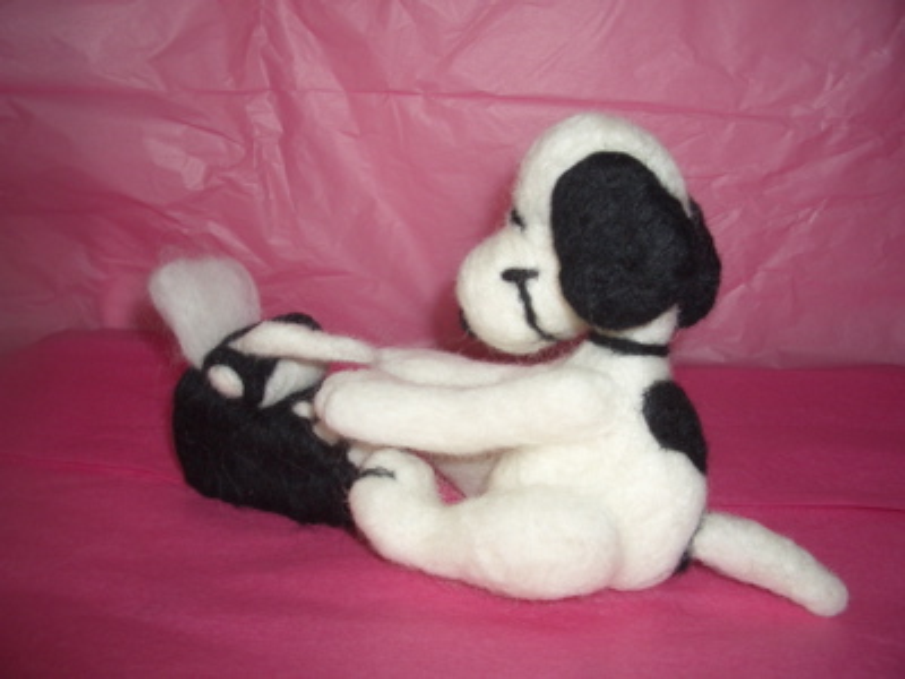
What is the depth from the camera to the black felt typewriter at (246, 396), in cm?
39.9
